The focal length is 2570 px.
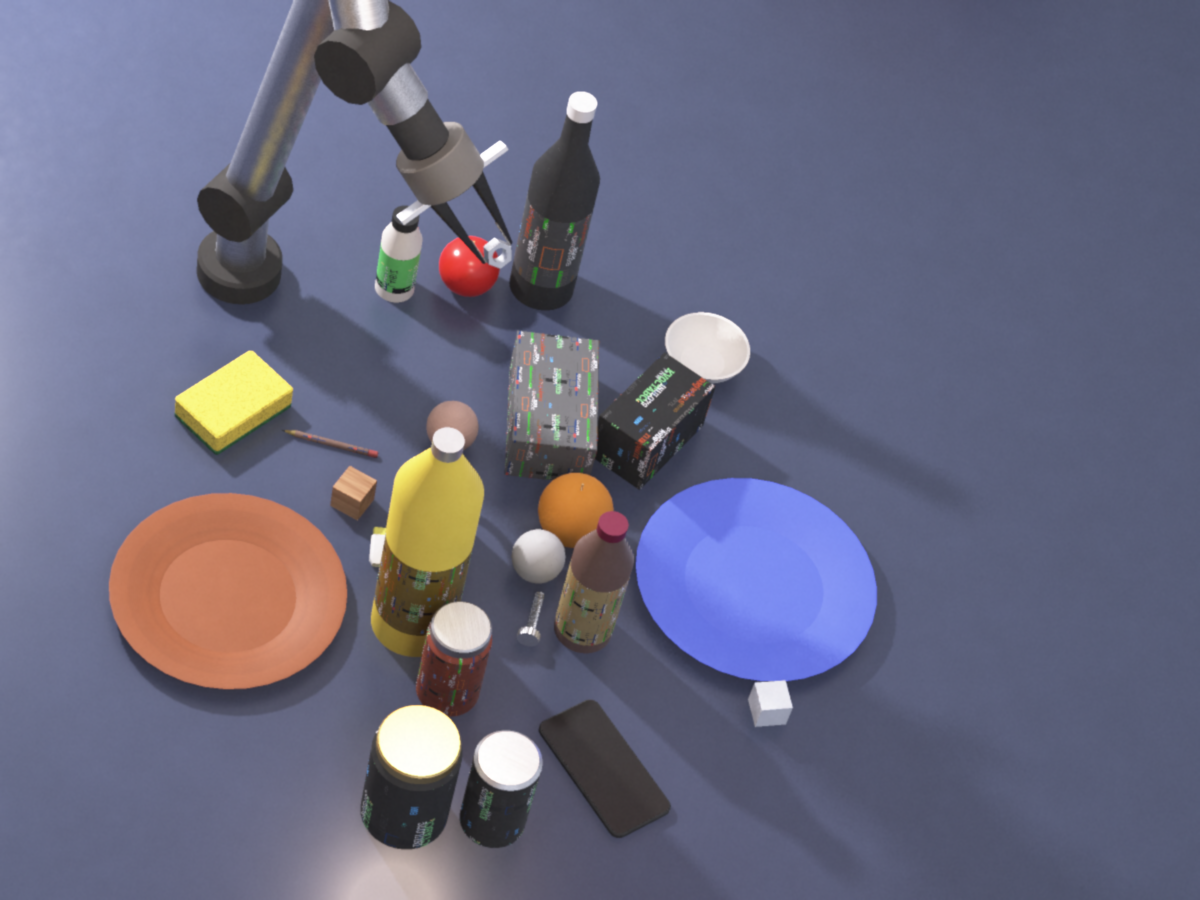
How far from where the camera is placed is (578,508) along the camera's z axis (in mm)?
2711

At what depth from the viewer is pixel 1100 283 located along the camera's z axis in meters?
3.140

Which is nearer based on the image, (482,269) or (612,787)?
(612,787)

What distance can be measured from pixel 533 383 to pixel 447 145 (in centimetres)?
35.7

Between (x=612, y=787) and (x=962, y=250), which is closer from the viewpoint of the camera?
(x=612, y=787)

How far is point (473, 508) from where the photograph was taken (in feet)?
8.131

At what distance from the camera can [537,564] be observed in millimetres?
2688

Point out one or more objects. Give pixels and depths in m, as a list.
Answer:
- block [770, 703]: 2.646 m
- cube [353, 493]: 2.718 m

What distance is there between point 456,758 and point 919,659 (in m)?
0.584

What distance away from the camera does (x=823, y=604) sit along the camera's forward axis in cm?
276.9

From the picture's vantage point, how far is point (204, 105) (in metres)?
3.071

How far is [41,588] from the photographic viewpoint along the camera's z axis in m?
2.623

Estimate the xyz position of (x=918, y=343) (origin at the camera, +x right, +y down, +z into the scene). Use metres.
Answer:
(0.375, -0.126, 3.030)

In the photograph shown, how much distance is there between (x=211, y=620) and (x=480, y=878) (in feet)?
1.285

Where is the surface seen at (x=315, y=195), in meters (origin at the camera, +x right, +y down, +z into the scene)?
(-0.333, -0.298, 3.013)

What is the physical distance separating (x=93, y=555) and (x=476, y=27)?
93.5 centimetres

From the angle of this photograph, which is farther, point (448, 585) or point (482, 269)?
point (482, 269)

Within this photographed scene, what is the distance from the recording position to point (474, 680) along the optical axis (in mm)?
2563
